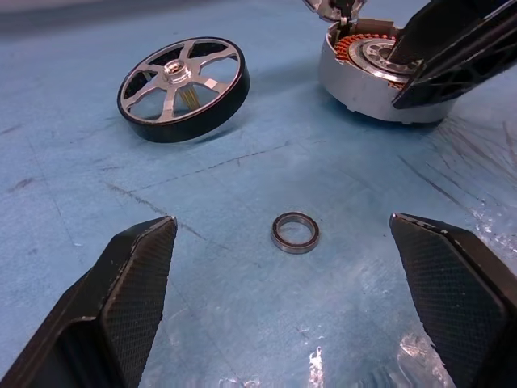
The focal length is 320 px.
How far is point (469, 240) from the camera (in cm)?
7.2
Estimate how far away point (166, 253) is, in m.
0.098
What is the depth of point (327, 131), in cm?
19.6
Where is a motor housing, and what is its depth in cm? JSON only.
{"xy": [376, 76], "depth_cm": 17.2}
